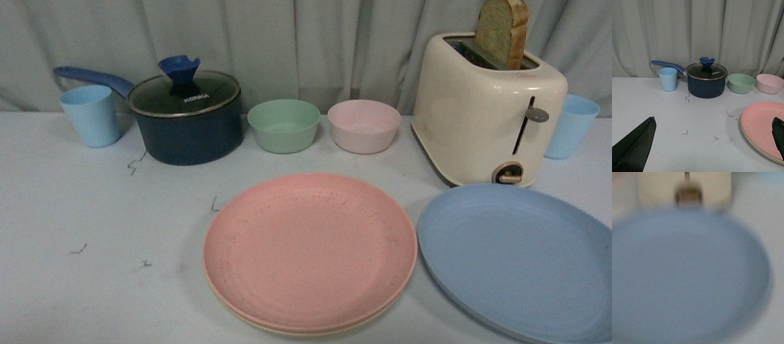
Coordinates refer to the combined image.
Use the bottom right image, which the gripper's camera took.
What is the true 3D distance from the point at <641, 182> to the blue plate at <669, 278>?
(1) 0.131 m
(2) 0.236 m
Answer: (1)
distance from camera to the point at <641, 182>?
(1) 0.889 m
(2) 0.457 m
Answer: (2)
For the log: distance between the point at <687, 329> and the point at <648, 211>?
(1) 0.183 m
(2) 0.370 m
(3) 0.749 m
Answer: (1)
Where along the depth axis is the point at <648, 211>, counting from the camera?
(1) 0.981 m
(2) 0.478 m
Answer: (2)
